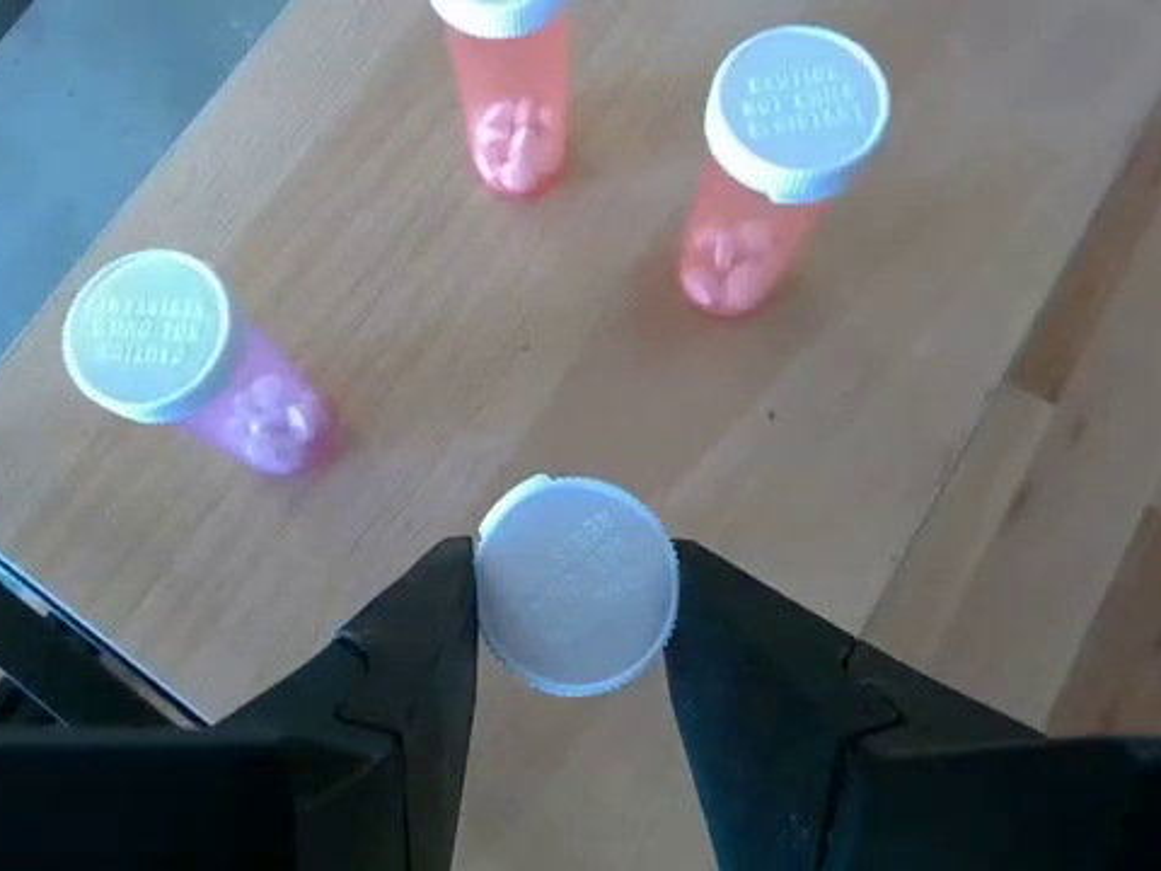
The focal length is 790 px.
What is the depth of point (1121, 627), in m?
0.29
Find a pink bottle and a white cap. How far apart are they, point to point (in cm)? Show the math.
Pink bottle: at (799, 88), depth: about 11.8 cm
White cap: at (572, 557), depth: about 9.8 cm
Difference in the image plane: about 7.7 cm
Depth difference = 11.8 - 9.8 = 2.0 cm
Straight-line distance = sqrt(difference in the image plane^2 + depth difference^2) = sqrt(7.7^2 + 2.0^2) = 8.0 cm
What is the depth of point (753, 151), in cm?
11.7
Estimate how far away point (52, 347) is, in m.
0.19
